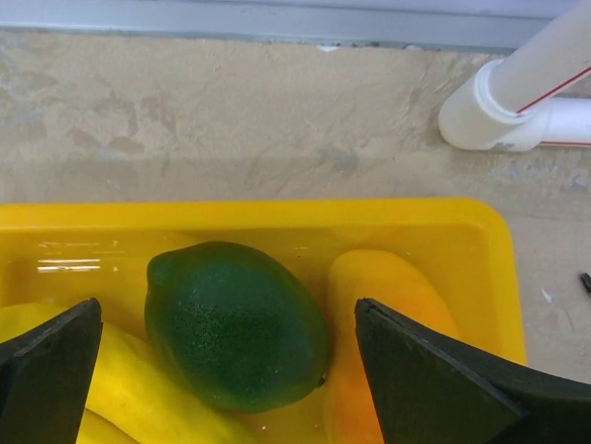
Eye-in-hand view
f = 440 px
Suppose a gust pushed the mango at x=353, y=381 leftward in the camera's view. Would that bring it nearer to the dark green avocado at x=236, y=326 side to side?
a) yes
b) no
a) yes
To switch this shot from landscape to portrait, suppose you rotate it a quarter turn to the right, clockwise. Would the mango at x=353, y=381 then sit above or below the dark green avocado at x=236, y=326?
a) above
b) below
b) below
